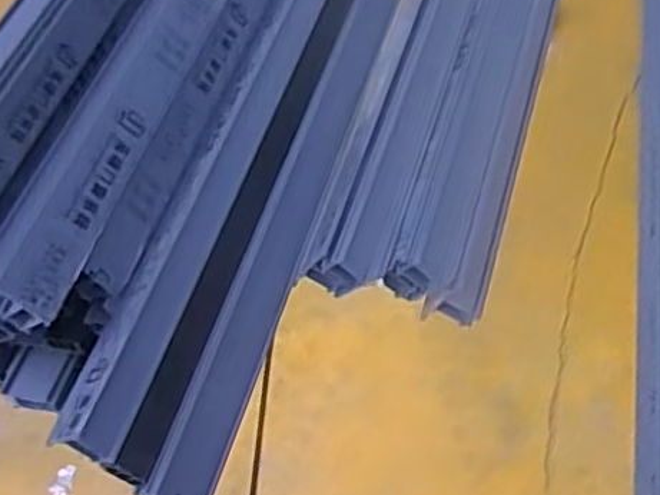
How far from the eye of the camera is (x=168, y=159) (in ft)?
2.258

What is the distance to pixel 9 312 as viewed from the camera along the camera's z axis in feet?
1.835

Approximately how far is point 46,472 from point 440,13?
53.38 inches

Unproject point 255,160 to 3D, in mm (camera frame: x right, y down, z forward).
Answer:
(-62, -71, 714)

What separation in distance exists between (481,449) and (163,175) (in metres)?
1.237

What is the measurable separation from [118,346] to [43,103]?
10.58 inches

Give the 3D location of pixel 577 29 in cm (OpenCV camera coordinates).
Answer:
(64.7, -56.8, 230.2)

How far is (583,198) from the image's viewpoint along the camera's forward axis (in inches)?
82.68

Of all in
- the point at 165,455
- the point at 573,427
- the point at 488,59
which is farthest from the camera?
the point at 573,427

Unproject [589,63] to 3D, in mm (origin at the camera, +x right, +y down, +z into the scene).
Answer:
(670, -473, 2271)

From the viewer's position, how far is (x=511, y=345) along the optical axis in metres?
1.885

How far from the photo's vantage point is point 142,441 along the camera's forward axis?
0.560 meters

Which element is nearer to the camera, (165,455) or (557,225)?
(165,455)

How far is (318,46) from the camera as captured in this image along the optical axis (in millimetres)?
813

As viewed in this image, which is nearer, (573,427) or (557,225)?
(573,427)

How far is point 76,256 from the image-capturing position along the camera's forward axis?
0.582 metres

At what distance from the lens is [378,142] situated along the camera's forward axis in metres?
0.741

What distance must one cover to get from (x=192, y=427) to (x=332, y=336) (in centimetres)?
136.2

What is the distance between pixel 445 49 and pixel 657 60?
197 millimetres

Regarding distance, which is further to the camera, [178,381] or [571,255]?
[571,255]

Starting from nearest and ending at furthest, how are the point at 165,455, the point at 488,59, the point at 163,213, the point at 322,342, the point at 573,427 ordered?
the point at 165,455 → the point at 163,213 → the point at 488,59 → the point at 573,427 → the point at 322,342

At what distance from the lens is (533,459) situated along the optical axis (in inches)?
66.66

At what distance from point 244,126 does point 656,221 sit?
13.73 inches
